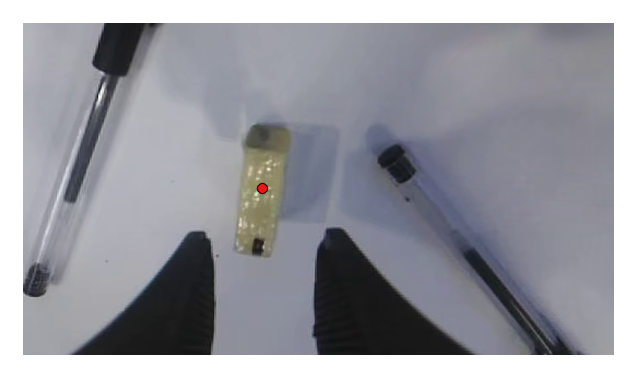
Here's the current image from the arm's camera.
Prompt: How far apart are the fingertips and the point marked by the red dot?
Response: 2.6 cm

